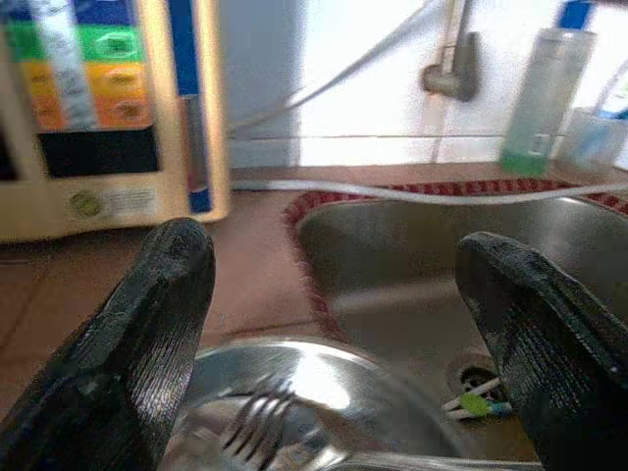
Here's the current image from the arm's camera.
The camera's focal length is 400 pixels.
<question>Pick the farther one: the spot at x=457, y=258 or the spot at x=144, y=409.
1) the spot at x=457, y=258
2) the spot at x=144, y=409</question>
<answer>1</answer>
<question>How far does the camera sit from the spot at x=195, y=318?
1) 0.046 metres
2) 0.157 metres
3) 0.085 metres</question>
<answer>3</answer>
<question>which is deeper the spot at x=537, y=335 or the spot at x=593, y=223
1) the spot at x=537, y=335
2) the spot at x=593, y=223</question>
<answer>2</answer>
<question>How far is the spot at x=279, y=425 from me, looking through this camera?
1) 0.186 metres
2) 0.301 metres</question>
<answer>1</answer>
<question>Tell me how far into the scene the spot at x=296, y=235 sits, measured from the camera.
1) 0.781 metres
2) 0.381 metres</question>
<answer>2</answer>
